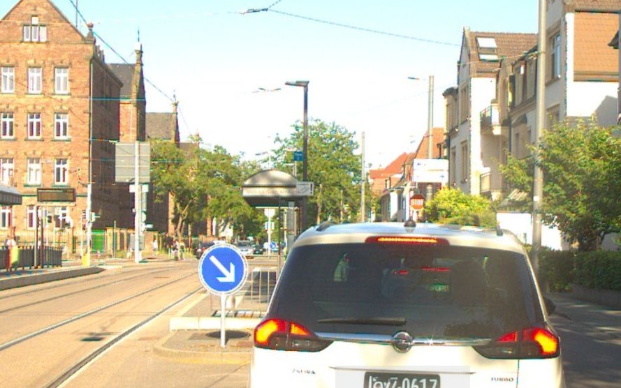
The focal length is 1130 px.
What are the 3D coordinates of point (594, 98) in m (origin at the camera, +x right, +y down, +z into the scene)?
(12.60, -4.02, 49.65)

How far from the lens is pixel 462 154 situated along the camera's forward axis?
231 feet

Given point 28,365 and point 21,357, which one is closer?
point 28,365

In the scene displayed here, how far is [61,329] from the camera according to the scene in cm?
1952

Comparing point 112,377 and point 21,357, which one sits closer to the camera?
point 112,377

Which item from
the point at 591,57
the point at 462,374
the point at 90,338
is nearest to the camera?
the point at 462,374

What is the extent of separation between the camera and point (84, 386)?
12060 mm

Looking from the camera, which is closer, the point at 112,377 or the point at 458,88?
the point at 112,377

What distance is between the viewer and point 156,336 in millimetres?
18257

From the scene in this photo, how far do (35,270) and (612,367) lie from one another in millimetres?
34344

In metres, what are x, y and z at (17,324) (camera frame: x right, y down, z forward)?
(-5.33, 2.28, 20.67)

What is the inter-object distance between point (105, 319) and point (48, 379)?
9.81 m

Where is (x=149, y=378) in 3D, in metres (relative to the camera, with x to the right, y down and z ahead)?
(-1.80, 1.98, 12.67)

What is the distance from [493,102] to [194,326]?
158ft

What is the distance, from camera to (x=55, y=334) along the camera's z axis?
1871 centimetres

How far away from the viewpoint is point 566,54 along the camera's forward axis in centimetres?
4973

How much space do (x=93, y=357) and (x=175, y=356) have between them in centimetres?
156

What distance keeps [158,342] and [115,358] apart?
1.98 m

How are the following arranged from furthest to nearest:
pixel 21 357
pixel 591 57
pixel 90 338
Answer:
pixel 591 57 > pixel 90 338 > pixel 21 357

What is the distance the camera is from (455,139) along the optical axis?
73110 mm

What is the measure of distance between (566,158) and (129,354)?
1775cm

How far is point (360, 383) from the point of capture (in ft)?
19.2

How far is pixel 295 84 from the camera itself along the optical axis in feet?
83.9
